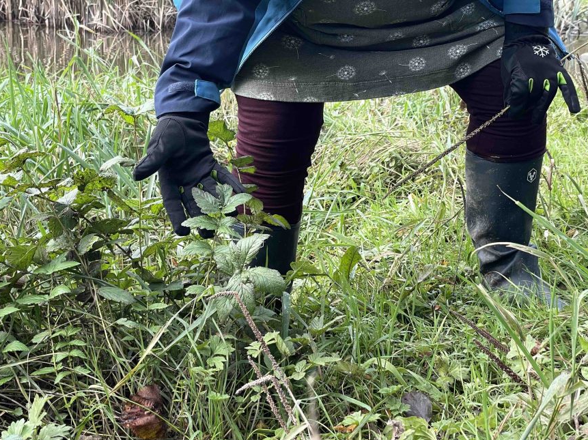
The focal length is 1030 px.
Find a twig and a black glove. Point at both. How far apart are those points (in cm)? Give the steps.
Twig: at (447, 150), depth ≈ 175.3 cm
Black glove: at (183, 165), depth ≈ 173.5 cm
Gap across the image ≈ 45.0 cm
Depth gap = 175.3 - 173.5 = 1.8 cm
Distance = √(gap across the image² + depth gap²) = √(45.0² + 1.8²) = 45.0 cm
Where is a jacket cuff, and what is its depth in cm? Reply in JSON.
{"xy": [186, 97], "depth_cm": 171.0}
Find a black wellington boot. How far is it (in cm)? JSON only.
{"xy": [505, 225], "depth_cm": 209.2}
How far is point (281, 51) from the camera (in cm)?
188.9
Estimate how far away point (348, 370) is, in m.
1.721
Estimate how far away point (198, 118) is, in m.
1.729
